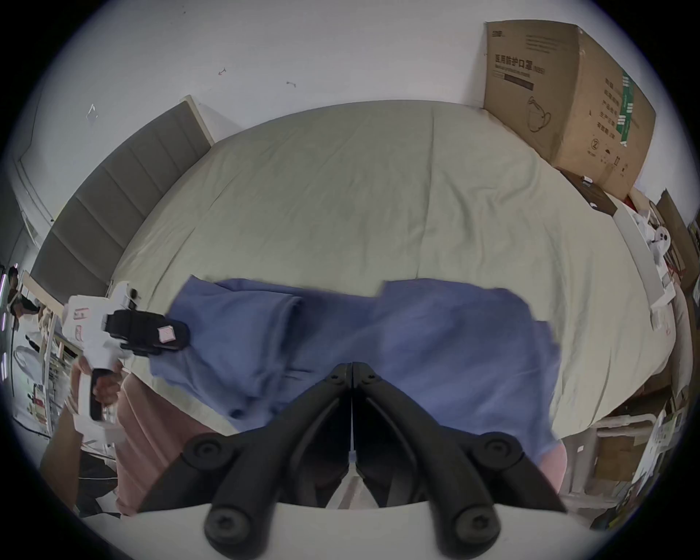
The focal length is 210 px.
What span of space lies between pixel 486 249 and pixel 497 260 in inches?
0.85

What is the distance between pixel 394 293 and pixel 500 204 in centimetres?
25.1

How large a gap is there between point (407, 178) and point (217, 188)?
1.611 ft

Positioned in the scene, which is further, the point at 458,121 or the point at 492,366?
the point at 458,121

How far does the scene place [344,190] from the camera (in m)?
0.34

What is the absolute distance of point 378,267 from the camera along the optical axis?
24.6 centimetres

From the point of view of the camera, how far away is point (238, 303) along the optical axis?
225 millimetres

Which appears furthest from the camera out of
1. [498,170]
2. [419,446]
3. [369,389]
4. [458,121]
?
[458,121]

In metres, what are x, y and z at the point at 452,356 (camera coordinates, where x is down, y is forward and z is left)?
(0.073, 0.174, -0.098)

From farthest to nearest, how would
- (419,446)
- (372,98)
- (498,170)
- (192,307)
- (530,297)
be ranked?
(372,98), (498,170), (192,307), (530,297), (419,446)

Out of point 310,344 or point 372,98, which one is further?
point 372,98

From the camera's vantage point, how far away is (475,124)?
1.582ft

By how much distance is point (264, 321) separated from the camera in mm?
204

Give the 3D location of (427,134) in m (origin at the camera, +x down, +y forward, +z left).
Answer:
(-0.382, 0.431, -0.204)

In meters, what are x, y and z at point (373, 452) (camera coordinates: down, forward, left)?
(0.075, 0.070, -0.010)

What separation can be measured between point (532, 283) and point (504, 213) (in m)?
0.13

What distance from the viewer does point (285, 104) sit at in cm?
75.4

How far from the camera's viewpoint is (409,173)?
1.107ft

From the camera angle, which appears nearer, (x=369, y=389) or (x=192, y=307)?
(x=369, y=389)

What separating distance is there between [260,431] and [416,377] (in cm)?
15.3

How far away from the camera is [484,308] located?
0.20 meters

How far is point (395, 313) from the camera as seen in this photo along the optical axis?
208 mm

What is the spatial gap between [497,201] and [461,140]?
265mm
